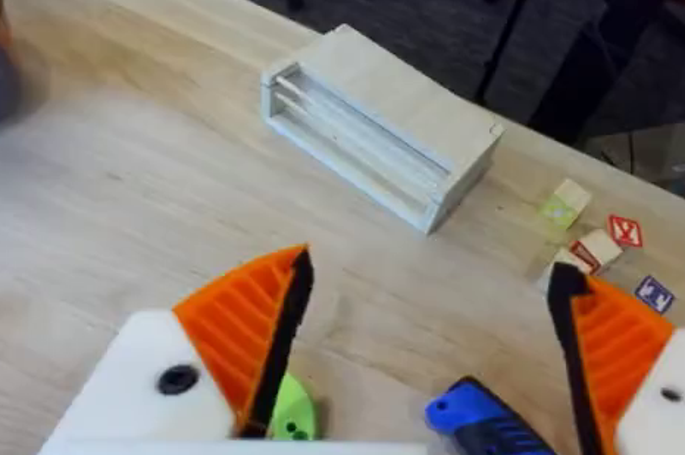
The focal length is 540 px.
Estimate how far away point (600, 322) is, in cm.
15.7
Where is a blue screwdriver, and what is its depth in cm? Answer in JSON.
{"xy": [507, 451], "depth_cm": 33.5}
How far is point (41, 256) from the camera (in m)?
0.368
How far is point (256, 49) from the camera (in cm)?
53.8
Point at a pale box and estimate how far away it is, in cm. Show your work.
Position in the image: (379, 126)
Edges: (338, 175), (411, 66)
Size in the image = √((411 − 338)² + (175 − 66)²) = 131 px
Real size ≈ 12.1 cm
Depth = focal length × real size / size in the image = 540 × 12.1 / 131 = 49.9 cm
